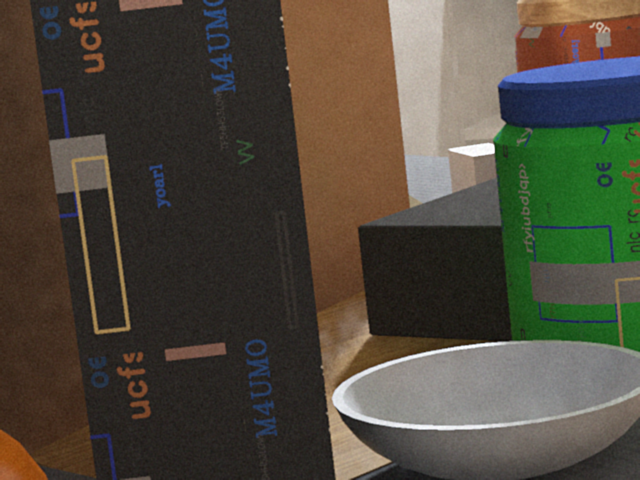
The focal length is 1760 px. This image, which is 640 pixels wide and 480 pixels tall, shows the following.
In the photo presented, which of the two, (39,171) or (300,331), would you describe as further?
(39,171)

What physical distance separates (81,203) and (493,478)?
0.467ft

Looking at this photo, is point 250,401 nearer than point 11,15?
Yes

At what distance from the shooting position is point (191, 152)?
0.43 m

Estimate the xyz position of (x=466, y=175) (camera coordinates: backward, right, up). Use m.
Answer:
(-0.961, 0.080, 0.035)

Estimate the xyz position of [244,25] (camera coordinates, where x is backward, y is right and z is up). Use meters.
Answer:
(-0.422, -0.018, 0.051)

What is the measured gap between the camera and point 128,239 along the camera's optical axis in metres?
0.43

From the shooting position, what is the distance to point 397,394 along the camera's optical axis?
0.54 meters

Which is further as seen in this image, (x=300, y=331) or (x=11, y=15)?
(x=11, y=15)

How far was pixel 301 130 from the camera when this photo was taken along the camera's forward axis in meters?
0.74

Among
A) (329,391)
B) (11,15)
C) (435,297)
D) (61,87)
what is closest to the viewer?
(61,87)

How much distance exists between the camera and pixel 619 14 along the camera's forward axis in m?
0.92

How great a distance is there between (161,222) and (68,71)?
4.3cm

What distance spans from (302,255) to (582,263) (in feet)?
0.52

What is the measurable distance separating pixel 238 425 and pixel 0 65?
0.19 m

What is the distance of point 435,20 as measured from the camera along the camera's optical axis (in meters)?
1.94

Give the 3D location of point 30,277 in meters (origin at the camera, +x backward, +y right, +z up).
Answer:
(-0.581, -0.096, -0.012)

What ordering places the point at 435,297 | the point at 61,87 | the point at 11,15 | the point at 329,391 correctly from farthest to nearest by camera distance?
the point at 435,297 → the point at 329,391 → the point at 11,15 → the point at 61,87

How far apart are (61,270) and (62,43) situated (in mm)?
185

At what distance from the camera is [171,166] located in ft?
1.40

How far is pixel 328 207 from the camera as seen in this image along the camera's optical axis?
0.76m

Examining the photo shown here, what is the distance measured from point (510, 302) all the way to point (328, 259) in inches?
6.71

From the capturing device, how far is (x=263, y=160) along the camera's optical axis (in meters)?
0.43
